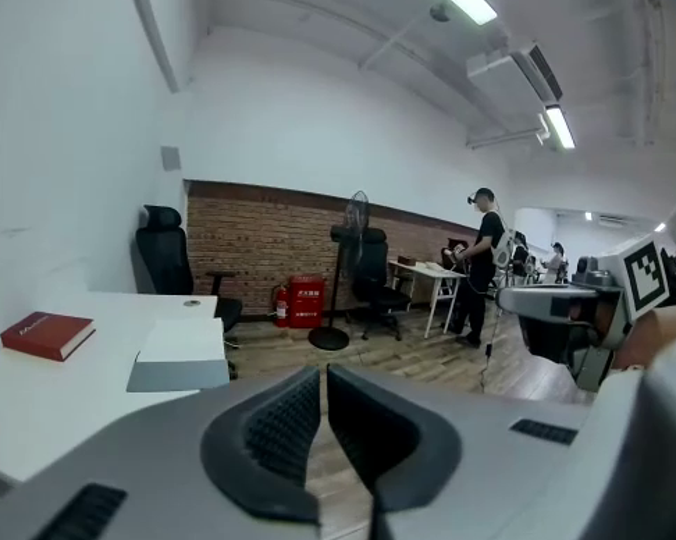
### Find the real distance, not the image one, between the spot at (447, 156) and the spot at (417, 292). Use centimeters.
roughly 206.0cm

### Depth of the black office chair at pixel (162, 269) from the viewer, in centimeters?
Around 110.8cm.

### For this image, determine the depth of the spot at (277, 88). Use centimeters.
Depth: 156.2cm.

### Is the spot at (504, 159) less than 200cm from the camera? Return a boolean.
false

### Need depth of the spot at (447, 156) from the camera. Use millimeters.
About 2667mm from the camera.

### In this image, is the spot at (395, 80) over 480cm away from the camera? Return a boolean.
false

